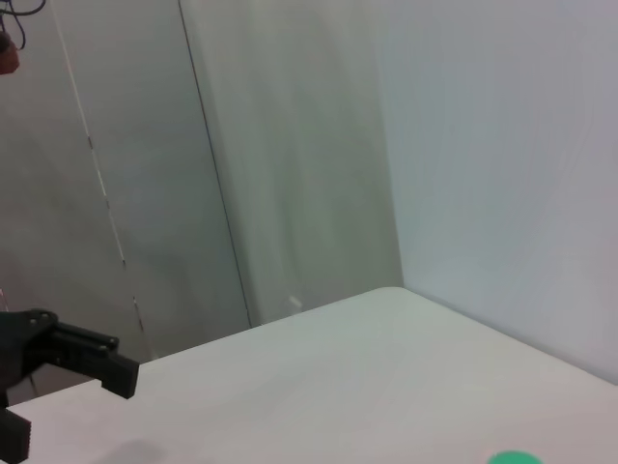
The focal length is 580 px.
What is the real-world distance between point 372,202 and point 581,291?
0.480 m

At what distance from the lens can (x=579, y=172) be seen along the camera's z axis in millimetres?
485

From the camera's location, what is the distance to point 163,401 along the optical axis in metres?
0.585

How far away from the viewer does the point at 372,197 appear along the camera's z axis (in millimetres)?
962

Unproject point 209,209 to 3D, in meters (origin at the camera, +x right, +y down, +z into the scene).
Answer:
(-0.320, -0.073, 1.755)

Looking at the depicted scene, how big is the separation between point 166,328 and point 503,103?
1.482m

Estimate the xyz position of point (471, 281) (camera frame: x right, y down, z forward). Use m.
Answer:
(0.177, 0.055, 0.664)

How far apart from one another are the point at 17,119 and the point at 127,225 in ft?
1.305

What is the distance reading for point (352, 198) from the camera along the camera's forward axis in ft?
3.351

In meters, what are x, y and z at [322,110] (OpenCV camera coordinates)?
(0.011, -0.216, 1.032)

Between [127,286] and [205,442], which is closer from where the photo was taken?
[205,442]

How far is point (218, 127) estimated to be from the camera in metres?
1.567

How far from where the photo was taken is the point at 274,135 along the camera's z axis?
124.3cm

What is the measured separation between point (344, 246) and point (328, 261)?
89 millimetres

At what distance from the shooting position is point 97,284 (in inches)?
67.59

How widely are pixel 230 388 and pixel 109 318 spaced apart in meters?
1.275

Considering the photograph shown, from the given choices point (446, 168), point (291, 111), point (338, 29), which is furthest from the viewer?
point (291, 111)

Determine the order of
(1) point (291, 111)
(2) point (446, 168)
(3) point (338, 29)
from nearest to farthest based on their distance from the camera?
(2) point (446, 168) < (3) point (338, 29) < (1) point (291, 111)

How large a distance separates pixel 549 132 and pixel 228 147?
1136mm

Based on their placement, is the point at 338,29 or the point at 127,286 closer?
the point at 338,29

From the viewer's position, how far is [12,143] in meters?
1.573

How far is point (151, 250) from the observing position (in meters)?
1.746

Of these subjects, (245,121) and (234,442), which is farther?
(245,121)
